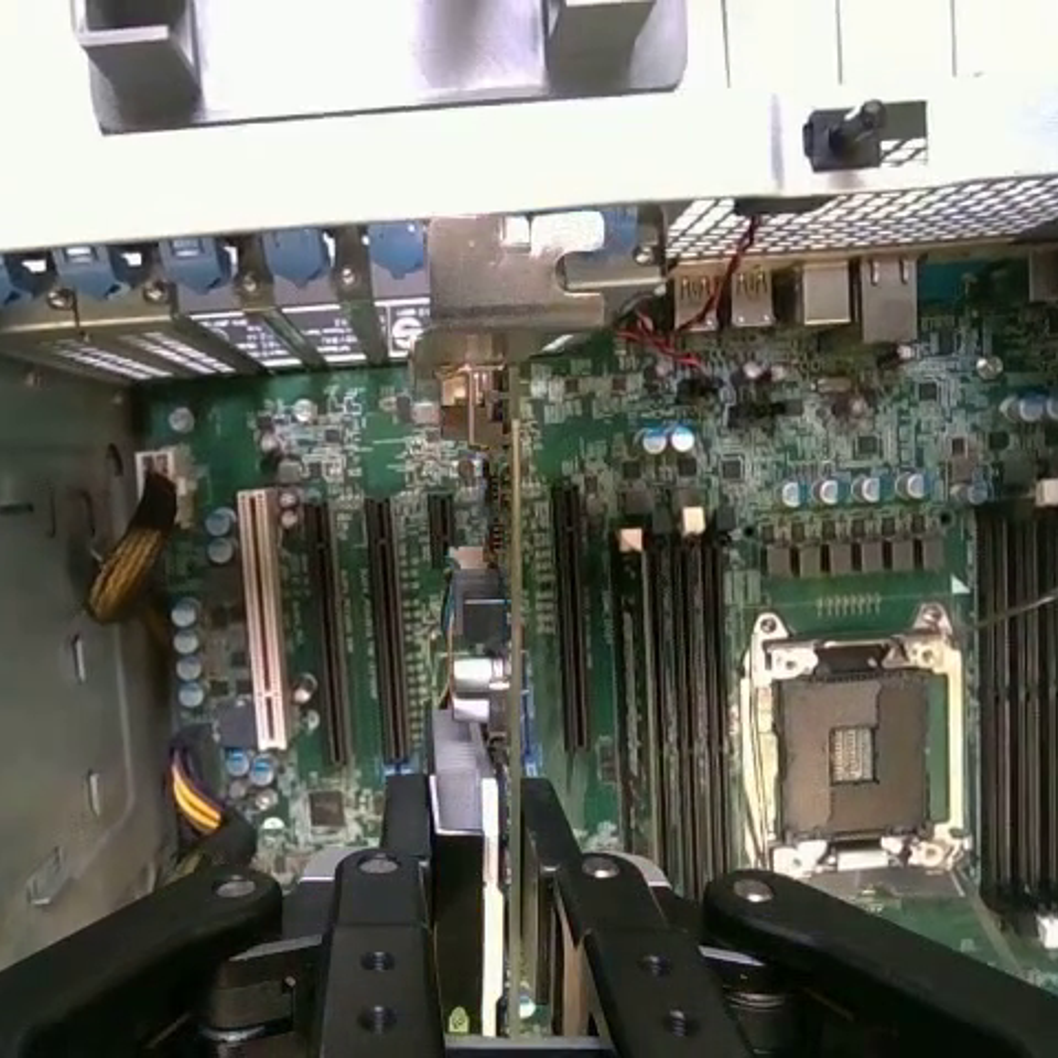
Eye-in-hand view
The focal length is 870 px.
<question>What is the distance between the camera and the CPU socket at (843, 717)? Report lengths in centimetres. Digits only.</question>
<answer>29.2</answer>
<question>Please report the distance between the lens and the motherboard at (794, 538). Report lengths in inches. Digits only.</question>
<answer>11.4</answer>
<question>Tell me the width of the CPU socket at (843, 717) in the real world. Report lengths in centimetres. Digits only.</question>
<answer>7.6</answer>
